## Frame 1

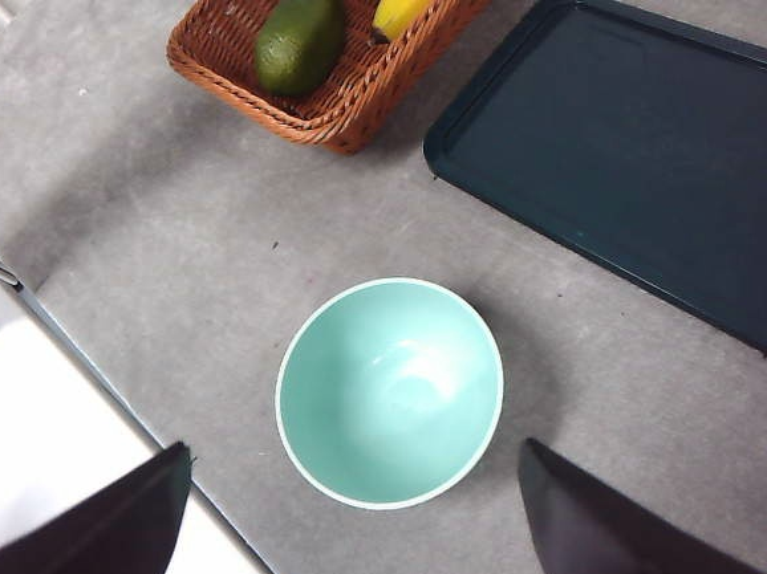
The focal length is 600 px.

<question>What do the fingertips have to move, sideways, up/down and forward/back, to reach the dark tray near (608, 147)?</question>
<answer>right by 15.4 centimetres, up by 3.6 centimetres, forward by 27.4 centimetres</answer>
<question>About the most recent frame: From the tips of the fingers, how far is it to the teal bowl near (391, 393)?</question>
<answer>roughly 23.3 centimetres</answer>
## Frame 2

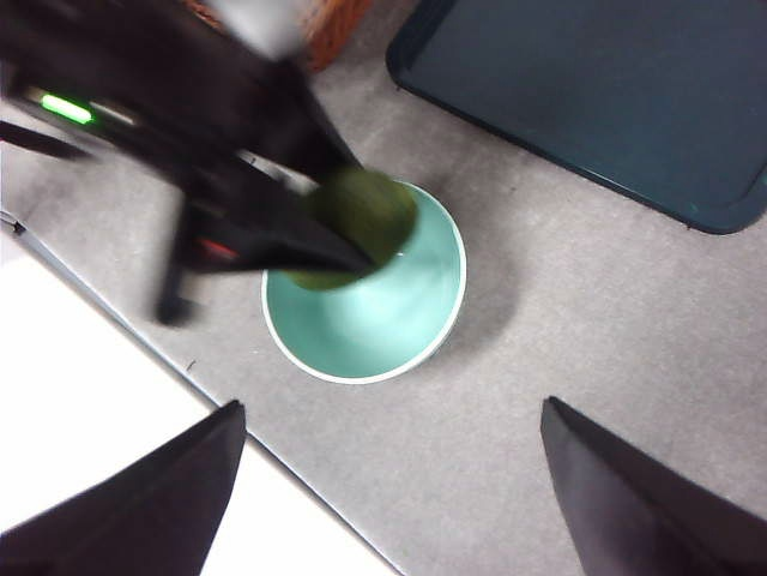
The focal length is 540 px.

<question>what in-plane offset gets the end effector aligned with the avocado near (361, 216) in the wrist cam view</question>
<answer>left by 1.4 centimetres, up by 1.7 centimetres</answer>
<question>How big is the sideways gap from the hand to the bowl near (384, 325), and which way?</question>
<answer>left by 0.6 centimetres</answer>
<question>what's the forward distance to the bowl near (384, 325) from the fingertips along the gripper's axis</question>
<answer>roughly 20.5 centimetres</answer>
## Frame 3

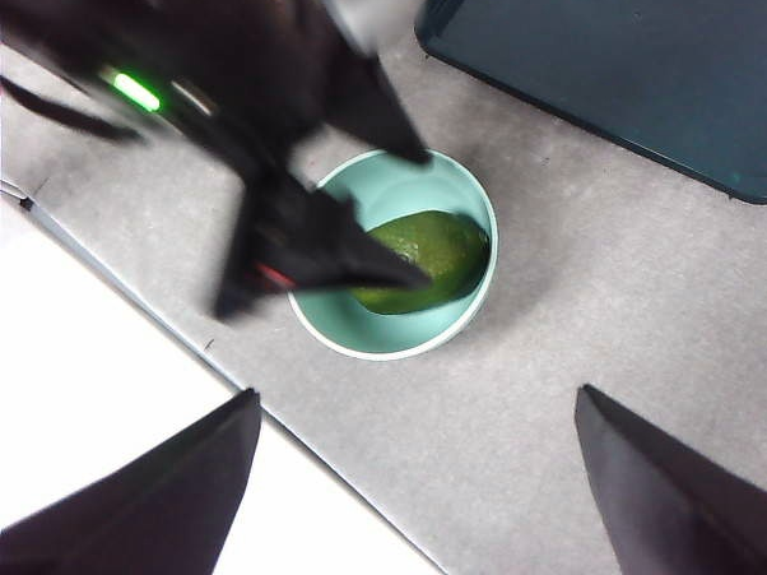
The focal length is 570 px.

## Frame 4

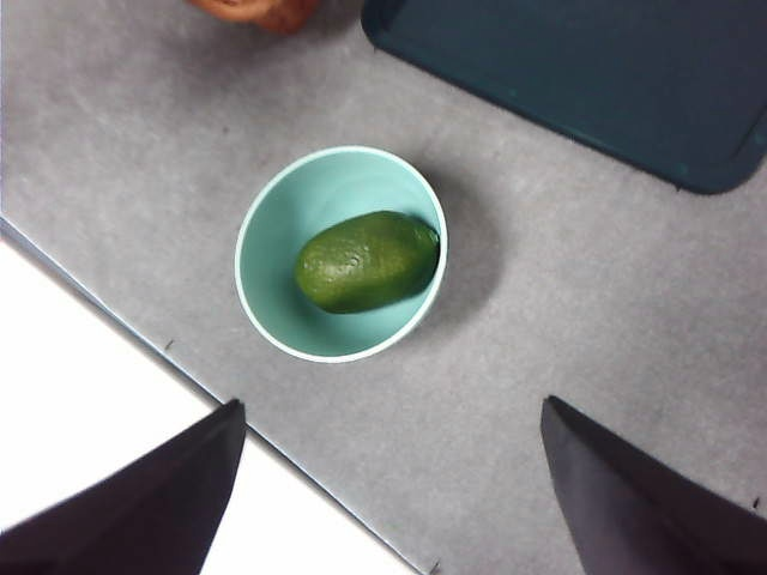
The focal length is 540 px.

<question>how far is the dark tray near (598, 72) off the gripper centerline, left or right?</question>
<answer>right by 12.2 centimetres</answer>
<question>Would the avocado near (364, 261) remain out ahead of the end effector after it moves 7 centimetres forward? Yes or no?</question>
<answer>yes</answer>
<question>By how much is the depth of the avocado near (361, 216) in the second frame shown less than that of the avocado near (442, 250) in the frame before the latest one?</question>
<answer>7.3 centimetres</answer>
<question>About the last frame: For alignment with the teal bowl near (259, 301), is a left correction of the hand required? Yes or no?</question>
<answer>yes</answer>
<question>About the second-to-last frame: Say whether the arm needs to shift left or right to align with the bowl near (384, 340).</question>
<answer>left</answer>
